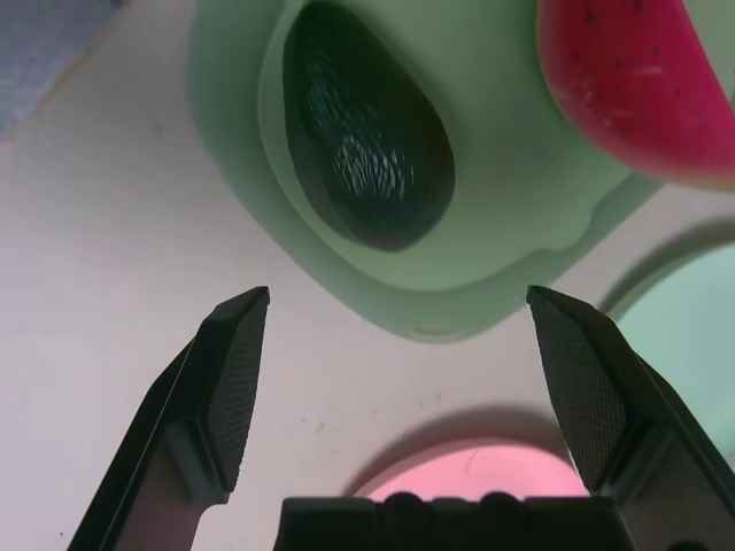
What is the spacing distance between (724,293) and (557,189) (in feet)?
0.437

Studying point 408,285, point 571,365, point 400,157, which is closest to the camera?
point 571,365

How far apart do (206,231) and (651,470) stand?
6.94 inches

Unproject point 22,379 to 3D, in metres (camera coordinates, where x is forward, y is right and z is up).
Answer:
(0.202, -0.153, -0.047)

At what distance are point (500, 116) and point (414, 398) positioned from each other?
15.3cm

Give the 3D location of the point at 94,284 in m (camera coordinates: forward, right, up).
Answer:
(0.195, -0.116, -0.004)

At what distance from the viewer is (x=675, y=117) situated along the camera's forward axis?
0.172 metres

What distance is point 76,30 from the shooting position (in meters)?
0.164

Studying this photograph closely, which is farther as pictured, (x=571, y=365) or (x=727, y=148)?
(x=727, y=148)

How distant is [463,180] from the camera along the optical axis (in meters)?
0.212

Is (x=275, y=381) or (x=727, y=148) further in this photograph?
(x=275, y=381)

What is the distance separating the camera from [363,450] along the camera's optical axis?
258mm

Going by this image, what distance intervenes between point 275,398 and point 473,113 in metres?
0.169

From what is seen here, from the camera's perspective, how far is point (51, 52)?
16.5cm

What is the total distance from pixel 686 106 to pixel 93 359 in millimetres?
269

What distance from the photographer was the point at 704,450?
6.8cm

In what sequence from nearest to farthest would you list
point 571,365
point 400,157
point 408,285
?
point 571,365 < point 400,157 < point 408,285

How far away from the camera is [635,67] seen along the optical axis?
0.167m

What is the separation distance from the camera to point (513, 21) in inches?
7.51

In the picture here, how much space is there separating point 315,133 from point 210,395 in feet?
0.383

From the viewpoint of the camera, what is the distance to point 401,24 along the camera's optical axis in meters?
0.183

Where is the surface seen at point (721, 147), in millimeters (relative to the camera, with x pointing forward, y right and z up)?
(174, 140, 50)
